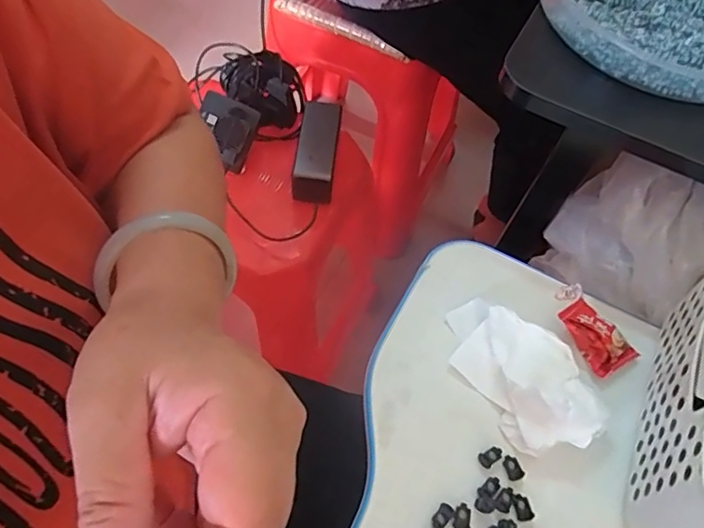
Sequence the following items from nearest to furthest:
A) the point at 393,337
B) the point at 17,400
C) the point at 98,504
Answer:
the point at 98,504, the point at 17,400, the point at 393,337

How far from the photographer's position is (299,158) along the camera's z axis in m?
0.658

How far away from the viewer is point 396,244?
1146 mm

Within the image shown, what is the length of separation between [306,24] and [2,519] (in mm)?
846

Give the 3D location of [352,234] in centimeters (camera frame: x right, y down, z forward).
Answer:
(0.1, -4.4, 81.3)

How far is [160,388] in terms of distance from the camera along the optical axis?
16.3 centimetres

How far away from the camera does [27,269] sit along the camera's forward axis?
0.774ft

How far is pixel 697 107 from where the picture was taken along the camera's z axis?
16.08 inches

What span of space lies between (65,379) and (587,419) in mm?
306

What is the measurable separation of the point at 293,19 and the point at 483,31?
328mm

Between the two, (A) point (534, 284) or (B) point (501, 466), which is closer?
(B) point (501, 466)

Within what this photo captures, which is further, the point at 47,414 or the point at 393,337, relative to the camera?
the point at 393,337

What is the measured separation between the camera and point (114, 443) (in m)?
0.155

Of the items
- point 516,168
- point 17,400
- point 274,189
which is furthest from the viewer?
point 516,168

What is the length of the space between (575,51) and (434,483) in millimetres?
339

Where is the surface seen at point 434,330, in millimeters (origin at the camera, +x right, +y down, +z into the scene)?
(62, 50, 406)

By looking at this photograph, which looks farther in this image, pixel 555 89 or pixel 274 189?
pixel 274 189

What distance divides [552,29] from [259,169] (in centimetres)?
39.9

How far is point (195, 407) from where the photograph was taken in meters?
0.157

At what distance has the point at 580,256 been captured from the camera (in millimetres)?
474

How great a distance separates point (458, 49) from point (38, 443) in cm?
72.5

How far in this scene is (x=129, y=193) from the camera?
0.303m

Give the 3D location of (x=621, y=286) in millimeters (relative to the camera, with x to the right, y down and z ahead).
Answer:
(224, 19, 458)
